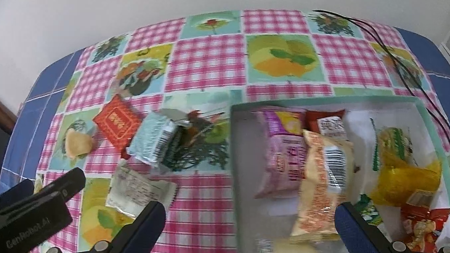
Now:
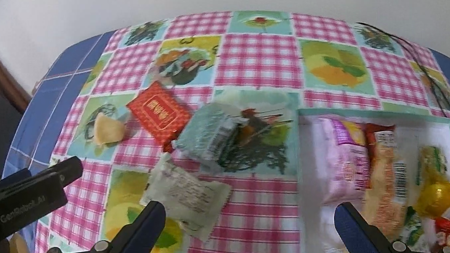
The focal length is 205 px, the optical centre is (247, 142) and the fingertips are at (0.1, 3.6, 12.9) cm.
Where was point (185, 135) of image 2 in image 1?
[135, 141]
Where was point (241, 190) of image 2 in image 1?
[187, 187]
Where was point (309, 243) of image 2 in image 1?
[242, 235]
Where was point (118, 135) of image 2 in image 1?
[86, 147]
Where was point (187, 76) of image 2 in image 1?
[142, 86]
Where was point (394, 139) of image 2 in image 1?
[341, 125]
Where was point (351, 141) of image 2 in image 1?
[284, 132]
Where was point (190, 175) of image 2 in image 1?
[141, 176]
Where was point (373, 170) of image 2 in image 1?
[306, 159]
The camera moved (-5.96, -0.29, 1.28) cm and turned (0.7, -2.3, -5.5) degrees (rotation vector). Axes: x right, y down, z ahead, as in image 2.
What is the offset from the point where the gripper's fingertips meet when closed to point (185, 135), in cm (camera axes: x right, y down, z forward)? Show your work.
Match in image 1: (135, 141)
Lens distortion: too large to triangulate
Estimated depth ≈ 21.6 cm
Right of the camera ≈ -6.9 cm
Down from the camera ≈ -0.8 cm
Offset = (right, down, depth) - fingertips = (-6.9, -0.8, 21.6) - (0.1, 3.6, 12.9) = (-7.0, -4.4, 8.7) cm
Would closing now pinch that exact spot? no
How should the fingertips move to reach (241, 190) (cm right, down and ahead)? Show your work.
Match in image 1: (187, 187)
Lens distortion: too large to triangulate
Estimated depth ≈ 21.3 cm
Right of the camera = (x - centre x) * depth / focal length = (241 - 247) * 21.3 / 205 = -0.6 cm
Down from the camera = (y - centre y) * depth / focal length = (190 - 142) * 21.3 / 205 = 5.0 cm
Offset = (right, down, depth) - fingertips = (-0.6, 5.0, 21.3) - (0.1, 3.6, 12.9) = (-0.7, 1.4, 8.4) cm
Would closing now pinch that exact spot? no
